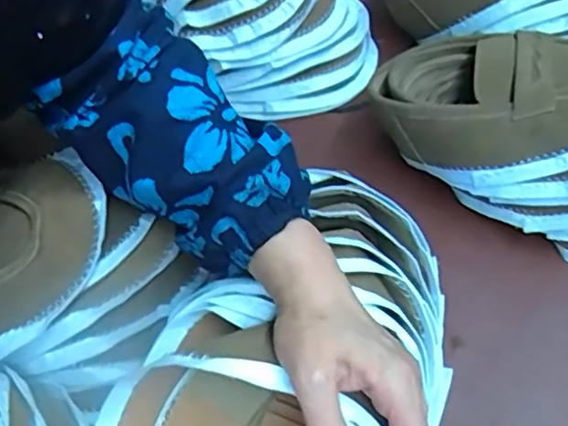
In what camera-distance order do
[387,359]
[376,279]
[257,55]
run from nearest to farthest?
[387,359], [376,279], [257,55]

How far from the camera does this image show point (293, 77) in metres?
0.674

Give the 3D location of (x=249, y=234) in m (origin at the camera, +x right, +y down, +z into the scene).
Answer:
(-0.020, 0.014, 0.380)

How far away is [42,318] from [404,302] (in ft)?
0.837

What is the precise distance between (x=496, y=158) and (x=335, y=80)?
0.233 metres

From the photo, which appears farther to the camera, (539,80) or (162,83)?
(539,80)

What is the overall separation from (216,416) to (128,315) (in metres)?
0.108

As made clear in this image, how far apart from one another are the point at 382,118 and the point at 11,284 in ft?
1.131

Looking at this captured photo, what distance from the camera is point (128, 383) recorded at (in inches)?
14.94

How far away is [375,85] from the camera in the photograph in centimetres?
57.6

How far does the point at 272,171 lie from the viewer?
375 millimetres

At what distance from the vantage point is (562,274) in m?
0.549

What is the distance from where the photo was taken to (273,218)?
15.05 inches

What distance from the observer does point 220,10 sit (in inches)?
24.42

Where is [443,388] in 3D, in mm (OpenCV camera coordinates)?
(117, 129, 432)

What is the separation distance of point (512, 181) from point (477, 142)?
0.046 meters

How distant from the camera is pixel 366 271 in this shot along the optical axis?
0.439 metres

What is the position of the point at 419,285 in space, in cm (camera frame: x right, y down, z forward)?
(10.3, 5.4, 45.1)

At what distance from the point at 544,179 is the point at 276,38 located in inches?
11.77

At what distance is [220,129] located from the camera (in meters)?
0.399

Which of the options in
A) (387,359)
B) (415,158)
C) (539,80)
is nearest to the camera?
(387,359)

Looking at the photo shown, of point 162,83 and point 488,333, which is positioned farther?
point 488,333

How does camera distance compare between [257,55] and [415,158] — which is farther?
[257,55]
